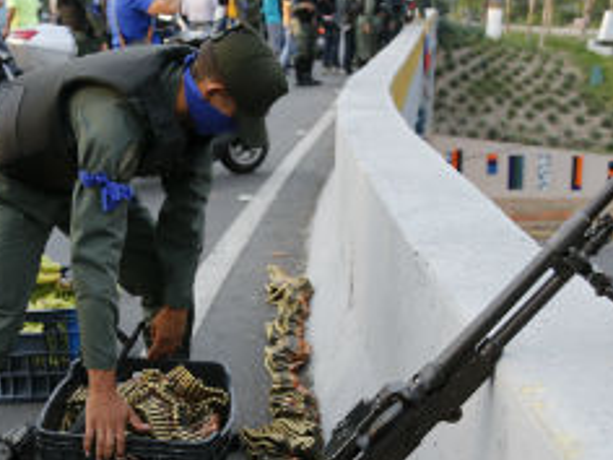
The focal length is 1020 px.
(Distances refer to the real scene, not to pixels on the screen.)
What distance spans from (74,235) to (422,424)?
4.64 feet

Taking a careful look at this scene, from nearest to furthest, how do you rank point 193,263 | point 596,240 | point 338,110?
point 596,240 → point 193,263 → point 338,110

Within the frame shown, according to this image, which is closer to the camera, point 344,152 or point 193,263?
point 193,263

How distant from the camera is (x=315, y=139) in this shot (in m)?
13.7

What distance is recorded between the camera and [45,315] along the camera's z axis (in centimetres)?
464

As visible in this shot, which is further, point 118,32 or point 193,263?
point 118,32

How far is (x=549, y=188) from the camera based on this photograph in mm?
62443

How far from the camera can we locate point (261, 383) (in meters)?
5.01

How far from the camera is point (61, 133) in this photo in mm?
3471

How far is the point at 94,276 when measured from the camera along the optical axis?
312cm

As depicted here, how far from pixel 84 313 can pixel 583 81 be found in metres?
68.8

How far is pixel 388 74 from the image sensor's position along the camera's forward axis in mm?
10612

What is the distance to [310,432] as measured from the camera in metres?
4.09

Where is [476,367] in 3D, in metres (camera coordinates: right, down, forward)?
(0.36, 0.30, 2.21)

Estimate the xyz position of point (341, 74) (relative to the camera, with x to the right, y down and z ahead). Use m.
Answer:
(0.79, -3.69, 24.89)

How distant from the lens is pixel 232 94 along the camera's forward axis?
332 centimetres

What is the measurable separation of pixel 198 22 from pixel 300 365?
12075 millimetres

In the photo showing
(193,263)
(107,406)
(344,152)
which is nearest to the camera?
(107,406)

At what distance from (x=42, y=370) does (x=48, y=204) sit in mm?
1368

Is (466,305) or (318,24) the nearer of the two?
(466,305)

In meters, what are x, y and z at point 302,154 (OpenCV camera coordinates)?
(-0.06, -0.89, 12.34)

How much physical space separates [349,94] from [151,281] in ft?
14.1

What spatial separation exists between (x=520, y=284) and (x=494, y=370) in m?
0.22
